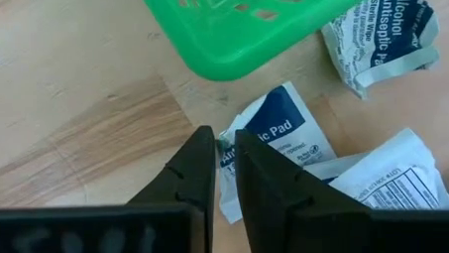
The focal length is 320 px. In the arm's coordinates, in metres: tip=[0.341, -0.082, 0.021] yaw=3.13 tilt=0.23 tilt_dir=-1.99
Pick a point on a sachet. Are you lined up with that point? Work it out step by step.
Sachet: at (275, 136)
Going straight down, the gripper lands at: (220, 130)
Offset right in the picture ≈ 0.020 m
Offset up in the picture ≈ -0.001 m
Picture right, in the arm's axes = (cos(yaw), sin(yaw)) = (cos(3.13), sin(3.13)) = (-1.000, 0.012)
Picture up, in the arm's axes = (-sin(yaw), cos(yaw)) = (-0.012, -1.000)
Move = offset right × picture right + offset up × picture up = 0.020 × (-1.000, 0.012) + (-0.001) × (-0.012, -1.000) = (-0.020, 0.001) m
Target = tip + move = (0.341, -0.082) + (-0.020, 0.001) = (0.321, -0.081) m
Length of the move = √((-0.020)² + 0.001²) = 0.02002 m
Lined up (within 0.02 m)? 0.02002 ≥ 0.02, so no
